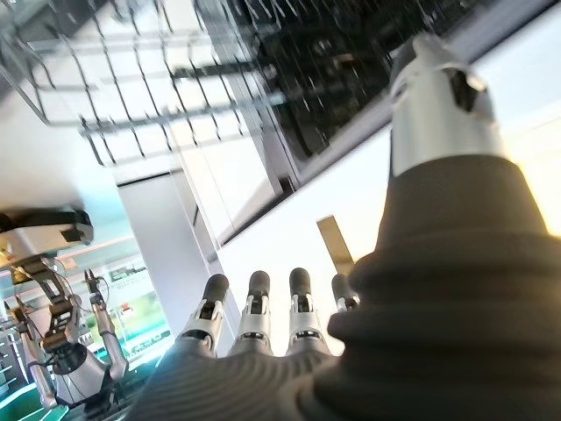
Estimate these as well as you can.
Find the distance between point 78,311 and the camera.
I'd estimate 1630 mm.
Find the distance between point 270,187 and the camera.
I'd estimate 427 mm.
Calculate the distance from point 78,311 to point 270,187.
Approximately 1805 mm.
